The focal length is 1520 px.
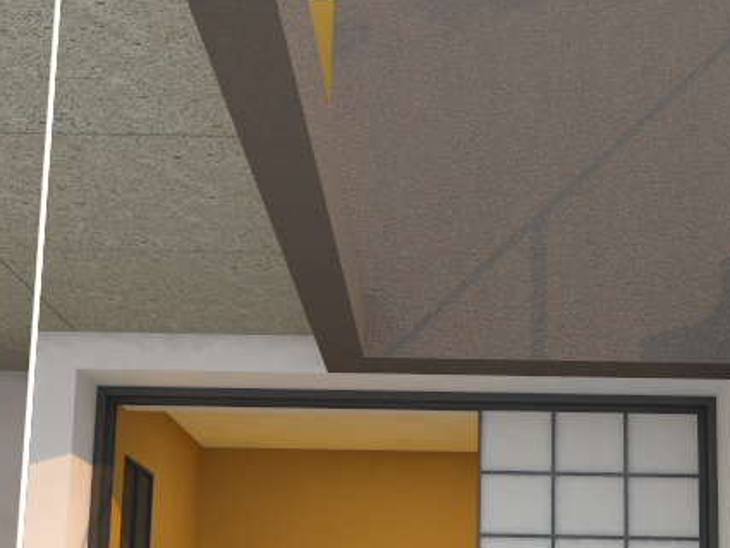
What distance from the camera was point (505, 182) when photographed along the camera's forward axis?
5.74 m

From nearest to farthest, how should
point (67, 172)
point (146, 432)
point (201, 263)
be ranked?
point (67, 172) < point (201, 263) < point (146, 432)

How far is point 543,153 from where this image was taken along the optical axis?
5.76 metres

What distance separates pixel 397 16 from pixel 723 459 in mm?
2163

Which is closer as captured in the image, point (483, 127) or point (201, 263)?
point (201, 263)

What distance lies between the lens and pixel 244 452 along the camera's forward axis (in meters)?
9.03

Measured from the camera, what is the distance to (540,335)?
220 inches

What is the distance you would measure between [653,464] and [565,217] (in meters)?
1.21

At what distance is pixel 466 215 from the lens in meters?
5.71

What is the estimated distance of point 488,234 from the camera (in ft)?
18.7

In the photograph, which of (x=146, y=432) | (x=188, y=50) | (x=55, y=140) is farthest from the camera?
(x=146, y=432)

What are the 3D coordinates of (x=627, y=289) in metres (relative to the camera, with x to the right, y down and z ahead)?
(0.98, 0.06, 5.61)

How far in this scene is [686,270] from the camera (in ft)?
18.4

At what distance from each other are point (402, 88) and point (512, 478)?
5.46ft

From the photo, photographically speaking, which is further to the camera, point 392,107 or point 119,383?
point 119,383

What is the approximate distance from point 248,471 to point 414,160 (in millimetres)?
3701

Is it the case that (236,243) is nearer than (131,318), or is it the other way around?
(236,243)

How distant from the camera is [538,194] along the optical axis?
572cm

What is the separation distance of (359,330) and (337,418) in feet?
8.69

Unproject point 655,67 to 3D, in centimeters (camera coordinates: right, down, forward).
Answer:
(111, -79, 583)

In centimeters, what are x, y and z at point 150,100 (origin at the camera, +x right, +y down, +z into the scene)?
(-49, -40, 355)

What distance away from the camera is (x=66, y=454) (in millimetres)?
5870

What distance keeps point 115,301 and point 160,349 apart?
0.53 m
